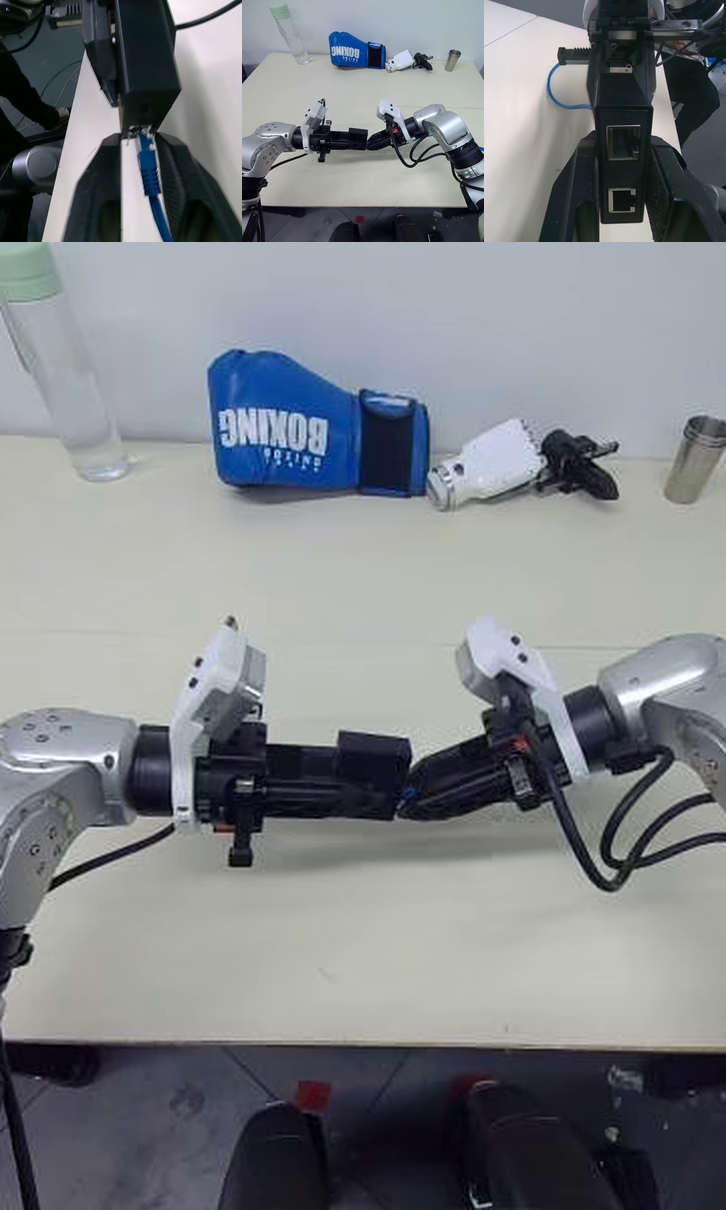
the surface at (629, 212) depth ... 8.0 centimetres.
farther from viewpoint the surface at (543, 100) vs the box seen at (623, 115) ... The surface at (543, 100).
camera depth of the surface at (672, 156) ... 7.2 centimetres.
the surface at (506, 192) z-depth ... 18.6 centimetres.
